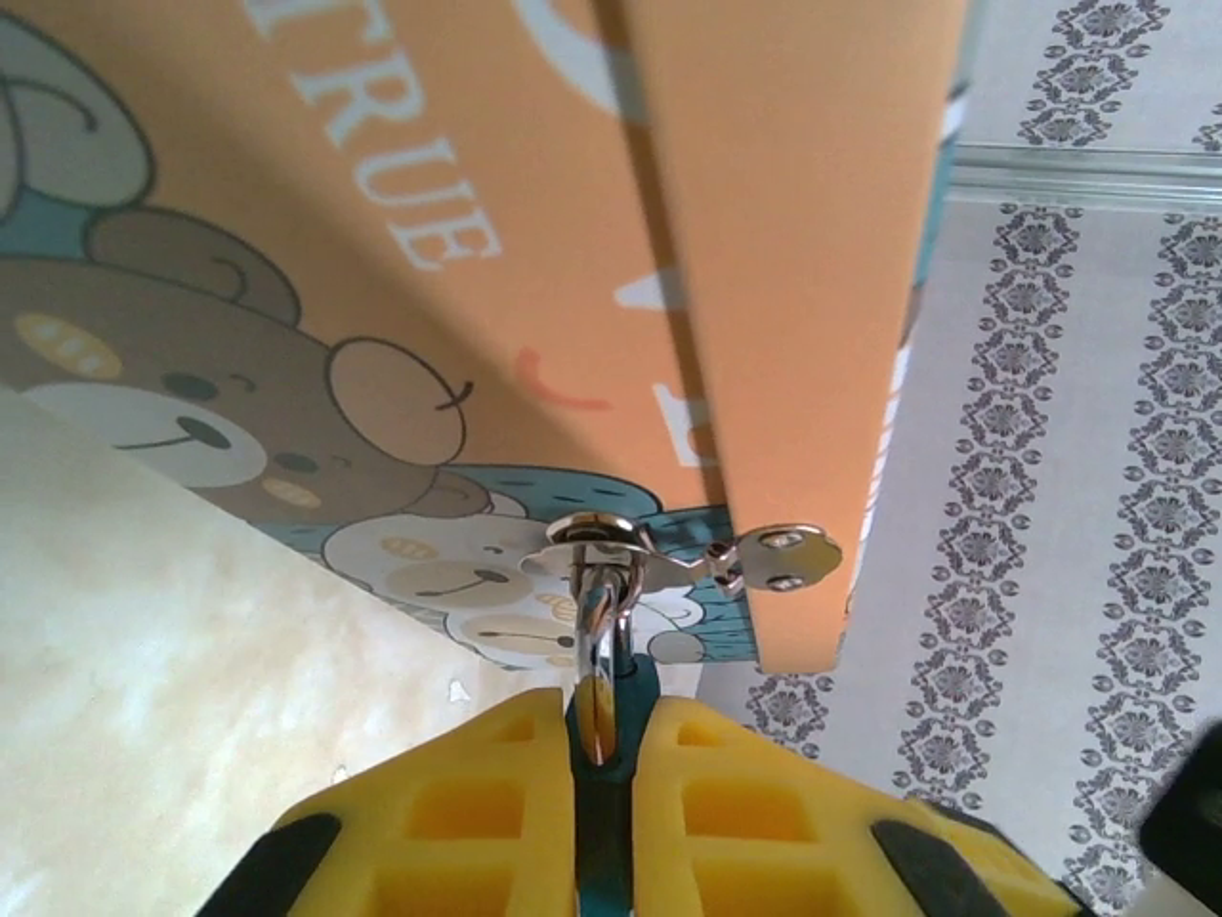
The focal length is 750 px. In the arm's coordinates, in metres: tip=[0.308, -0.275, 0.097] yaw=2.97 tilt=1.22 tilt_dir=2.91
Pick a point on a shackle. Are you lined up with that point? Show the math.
Shackle: pixel (596, 627)
Going straight down, the gripper lands at: (120, 588)
Offset right in the image ~ -0.001 m
Offset up in the image ~ 0.019 m (measured in the arm's xy plane; from this camera angle, the point appears below the landing spot)
Image right, in the arm's axes = (cos(yaw), sin(yaw)) = (cos(2.97), sin(2.97)) = (-0.985, 0.171)
Image up, in the arm's axes = (-sin(yaw), cos(yaw)) = (-0.171, -0.985)
Move = offset right * image right + offset up * image up = -0.001 * (-0.985, 0.171) + 0.019 * (-0.171, -0.985) = (-0.002, -0.019) m
Target = tip + move = (0.308, -0.275) + (-0.002, -0.019) = (0.306, -0.294) m
Length of the move = sqrt((-0.002)**2 + (-0.019)**2) = 0.019 m
Lined up (within 0.02 m)? 0.019 < 0.02, so yes
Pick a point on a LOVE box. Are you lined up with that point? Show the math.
LOVE box: pixel (802, 287)
Going straight down, the gripper lands at: (120, 588)
Offset right in the image ~ -0.009 m (measured in the arm's xy plane; from this camera angle, the point appears right of the landing spot)
Offset up in the image ~ 0.061 m
Image right, in the arm's axes = (cos(yaw), sin(yaw)) = (cos(2.97), sin(2.97)) = (-0.985, 0.171)
Image up, in the arm's axes = (-sin(yaw), cos(yaw)) = (-0.171, -0.985)
Move = offset right * image right + offset up * image up = -0.009 * (-0.985, 0.171) + 0.061 * (-0.171, -0.985) = (-0.002, -0.062) m
Target = tip + move = (0.308, -0.275) + (-0.002, -0.062) = (0.306, -0.337) m
Length of the move = sqrt((-0.002)**2 + (-0.062)**2) = 0.062 m
Lined up (within 0.02 m)? 0.062 >= 0.02, so no
